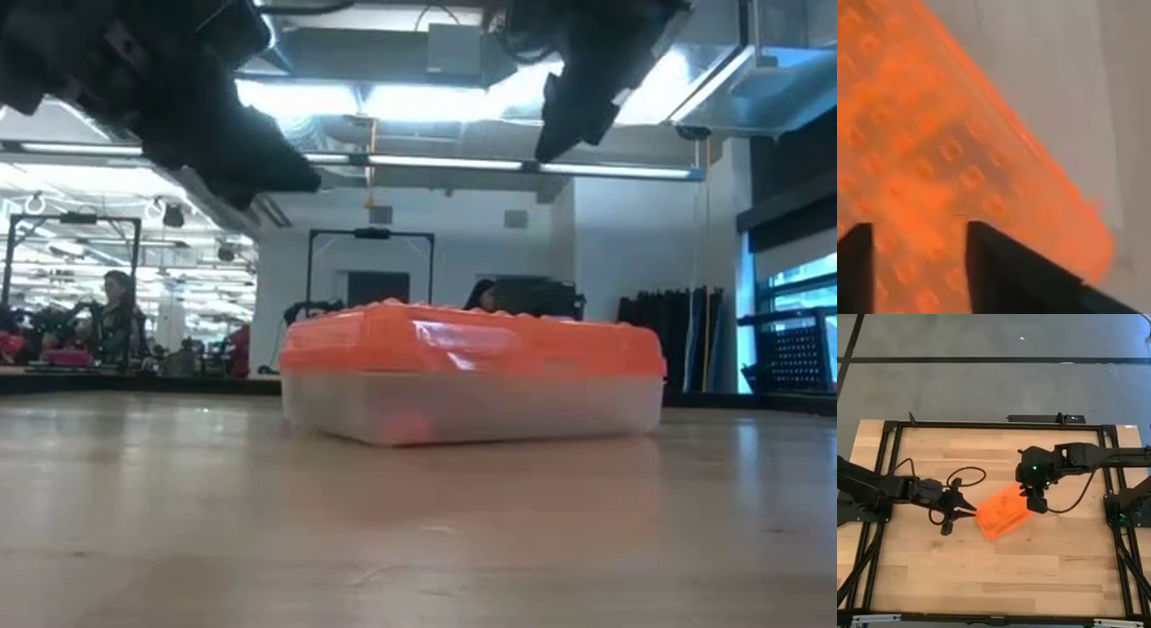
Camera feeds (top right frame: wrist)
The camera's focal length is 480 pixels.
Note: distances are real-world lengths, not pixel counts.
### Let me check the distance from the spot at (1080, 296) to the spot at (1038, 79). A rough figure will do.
They're about 25 centimeters apart.

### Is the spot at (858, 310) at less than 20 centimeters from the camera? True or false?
true

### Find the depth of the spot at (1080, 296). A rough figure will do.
7 centimeters or so.

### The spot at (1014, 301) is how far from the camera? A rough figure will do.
That's 8 centimeters.

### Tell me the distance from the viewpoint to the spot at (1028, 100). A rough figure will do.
Close to 31 centimeters.

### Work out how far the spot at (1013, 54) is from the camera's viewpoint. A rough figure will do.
Around 31 centimeters.

